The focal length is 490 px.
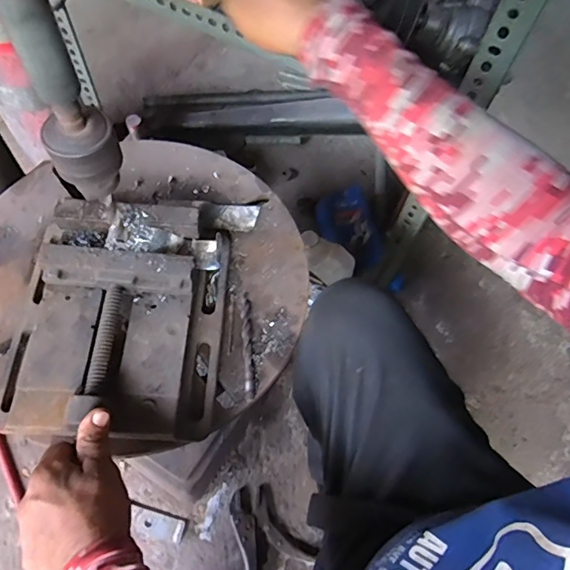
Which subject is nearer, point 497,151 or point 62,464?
point 497,151

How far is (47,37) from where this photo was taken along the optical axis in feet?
0.996

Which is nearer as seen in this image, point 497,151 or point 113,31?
point 497,151

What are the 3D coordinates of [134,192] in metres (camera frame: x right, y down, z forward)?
(-0.187, -0.115, 0.622)

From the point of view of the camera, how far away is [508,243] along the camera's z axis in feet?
1.143

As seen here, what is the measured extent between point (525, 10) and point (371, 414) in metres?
0.399

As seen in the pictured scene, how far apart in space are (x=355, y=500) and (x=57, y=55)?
0.436 meters

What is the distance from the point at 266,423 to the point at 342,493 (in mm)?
440

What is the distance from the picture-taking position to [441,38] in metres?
0.570

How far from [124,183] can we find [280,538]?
1.999 ft

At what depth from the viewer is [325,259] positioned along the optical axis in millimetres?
844

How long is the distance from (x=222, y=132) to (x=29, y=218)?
681mm

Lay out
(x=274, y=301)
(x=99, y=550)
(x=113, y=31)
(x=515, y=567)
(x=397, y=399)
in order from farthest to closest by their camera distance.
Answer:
(x=113, y=31), (x=274, y=301), (x=397, y=399), (x=99, y=550), (x=515, y=567)

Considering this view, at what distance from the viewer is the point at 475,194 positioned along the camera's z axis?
34.5 centimetres

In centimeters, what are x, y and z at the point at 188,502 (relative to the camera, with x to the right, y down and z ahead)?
(-16.4, 36.9, 83.6)

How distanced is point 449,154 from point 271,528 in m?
0.698

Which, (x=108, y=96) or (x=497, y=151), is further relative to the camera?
(x=108, y=96)

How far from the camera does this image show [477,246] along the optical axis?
1.194ft

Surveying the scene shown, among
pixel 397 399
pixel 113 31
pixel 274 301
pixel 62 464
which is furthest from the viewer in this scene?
pixel 113 31

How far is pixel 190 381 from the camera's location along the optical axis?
1.655 feet

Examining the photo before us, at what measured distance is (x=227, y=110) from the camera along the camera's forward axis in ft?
3.969

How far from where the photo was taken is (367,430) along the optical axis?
480mm

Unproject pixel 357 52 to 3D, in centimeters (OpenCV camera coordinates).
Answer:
(5.0, -16.0, 34.3)
